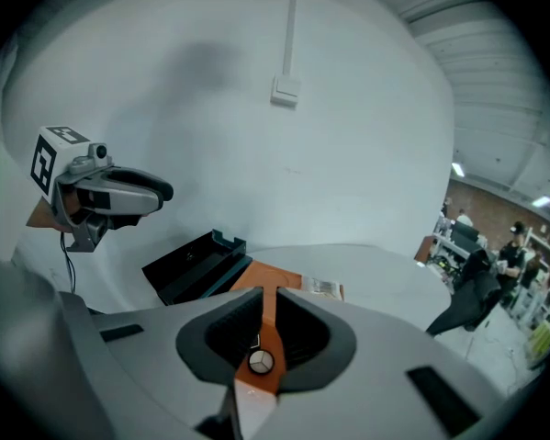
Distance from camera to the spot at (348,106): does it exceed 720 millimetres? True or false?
false
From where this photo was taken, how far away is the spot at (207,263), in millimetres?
356
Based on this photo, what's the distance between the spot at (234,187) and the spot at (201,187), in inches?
4.4
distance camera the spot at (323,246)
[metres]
0.633
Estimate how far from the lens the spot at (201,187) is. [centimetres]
42.4
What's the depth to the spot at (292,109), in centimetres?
39.9
